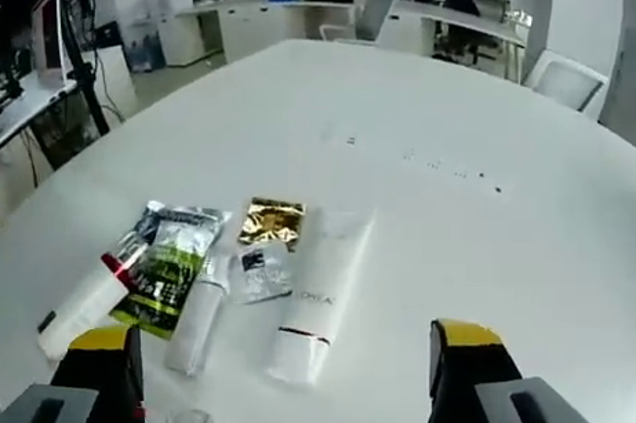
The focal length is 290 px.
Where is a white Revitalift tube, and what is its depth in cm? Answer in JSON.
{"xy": [333, 248], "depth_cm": 27.3}
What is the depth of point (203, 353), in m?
0.203
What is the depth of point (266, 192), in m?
0.360
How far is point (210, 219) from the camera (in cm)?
33.0
